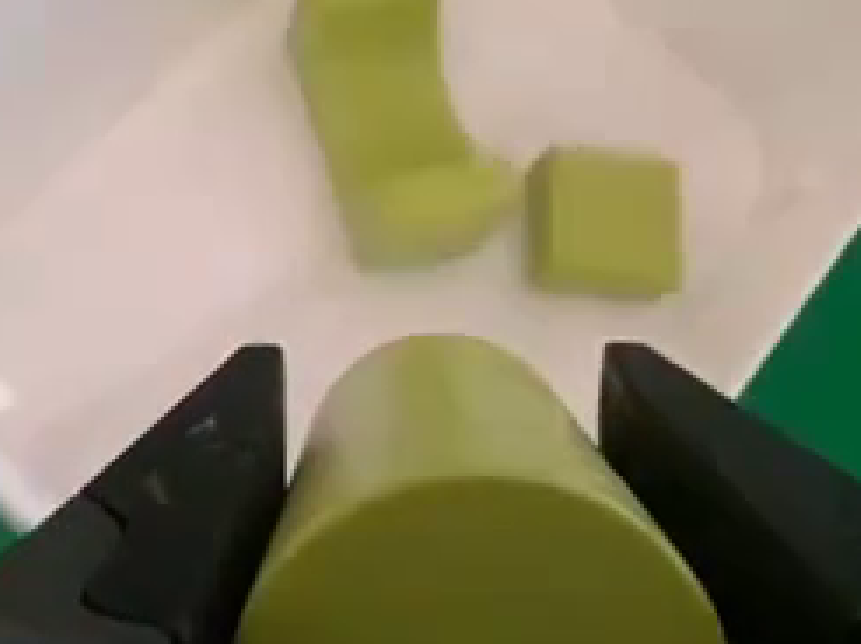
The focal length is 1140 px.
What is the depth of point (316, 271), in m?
0.251
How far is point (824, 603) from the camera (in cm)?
6.5
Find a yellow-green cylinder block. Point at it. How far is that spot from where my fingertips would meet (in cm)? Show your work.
Where the fingertips would meet: pixel (440, 419), depth ~ 11.0 cm
Yellow-green cylinder block: pixel (474, 610), depth ~ 6.6 cm
Forward = object depth - fingertip depth = 6.6 - 11.0 = -4.4 cm
Right of the fingertips ~ -0.2 cm
Down from the fingertips ~ 0.4 cm
Straight-line distance = sqrt(forward**2 + right**2 + down**2) = sqrt((-4.4)**2 + (-0.2)**2 + 0.4**2) = 4.4 cm
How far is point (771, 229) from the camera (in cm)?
25.6
